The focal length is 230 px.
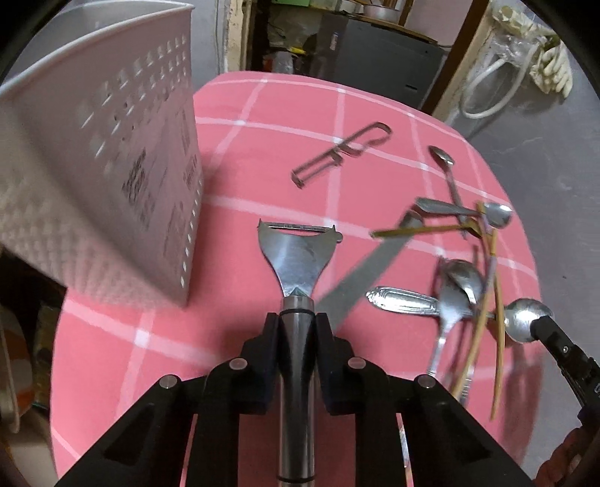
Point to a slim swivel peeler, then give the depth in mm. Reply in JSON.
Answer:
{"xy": [337, 153], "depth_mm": 197}

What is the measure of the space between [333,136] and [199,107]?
0.161 meters

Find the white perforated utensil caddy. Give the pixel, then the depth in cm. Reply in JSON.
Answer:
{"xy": [112, 168], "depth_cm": 4.3}

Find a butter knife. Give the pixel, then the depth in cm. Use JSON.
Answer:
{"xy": [368, 273], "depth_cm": 15.2}

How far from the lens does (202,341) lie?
11.6 centimetres

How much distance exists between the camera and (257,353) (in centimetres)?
8.7

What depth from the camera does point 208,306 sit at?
0.126 metres

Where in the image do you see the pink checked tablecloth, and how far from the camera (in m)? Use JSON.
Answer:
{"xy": [262, 149], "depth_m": 0.188}

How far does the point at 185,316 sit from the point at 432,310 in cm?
15.9

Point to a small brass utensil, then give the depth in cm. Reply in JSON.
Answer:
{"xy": [412, 231], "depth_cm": 17.6}

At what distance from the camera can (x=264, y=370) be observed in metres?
0.077

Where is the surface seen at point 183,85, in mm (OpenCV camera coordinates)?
(-53, -82, 75)

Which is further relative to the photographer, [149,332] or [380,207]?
[380,207]

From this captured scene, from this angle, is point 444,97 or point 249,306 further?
point 444,97

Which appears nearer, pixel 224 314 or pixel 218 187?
pixel 224 314

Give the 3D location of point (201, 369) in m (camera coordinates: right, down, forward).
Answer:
(-0.052, 0.059, 0.108)

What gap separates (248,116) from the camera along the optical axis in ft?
0.677

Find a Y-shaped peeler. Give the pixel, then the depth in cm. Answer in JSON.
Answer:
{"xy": [296, 258], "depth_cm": 13.9}

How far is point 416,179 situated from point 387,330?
0.526ft

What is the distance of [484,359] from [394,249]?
0.125m

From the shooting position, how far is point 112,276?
6.8 centimetres

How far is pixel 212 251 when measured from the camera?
0.142 metres

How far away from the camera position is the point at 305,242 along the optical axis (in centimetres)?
14.5
